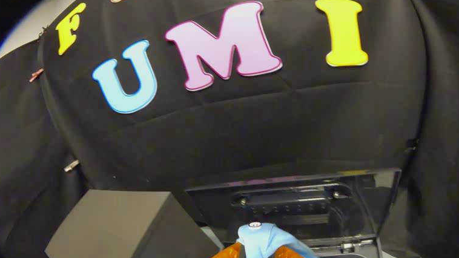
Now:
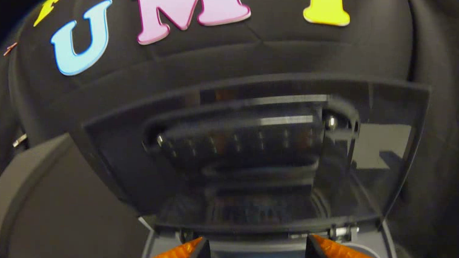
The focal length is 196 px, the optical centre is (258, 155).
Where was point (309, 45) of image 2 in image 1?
[334, 88]
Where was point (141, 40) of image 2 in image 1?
[189, 87]
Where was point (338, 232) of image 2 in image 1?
[345, 246]
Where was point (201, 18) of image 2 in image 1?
[239, 69]
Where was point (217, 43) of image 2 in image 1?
[256, 92]
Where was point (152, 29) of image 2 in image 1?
[197, 77]
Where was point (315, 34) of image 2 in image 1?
[338, 76]
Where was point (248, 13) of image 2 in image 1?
[280, 64]
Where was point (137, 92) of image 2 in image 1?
[189, 132]
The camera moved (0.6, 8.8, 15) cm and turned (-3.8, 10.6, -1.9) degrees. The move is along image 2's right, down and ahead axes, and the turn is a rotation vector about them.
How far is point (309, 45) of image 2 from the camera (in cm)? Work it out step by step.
Match in image 1: (334, 88)
Lens distortion: too large to triangulate
Depth ≈ 52.1 cm
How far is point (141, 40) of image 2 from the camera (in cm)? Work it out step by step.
Match in image 1: (189, 87)
Lens distortion: too large to triangulate
Depth ≈ 43.9 cm
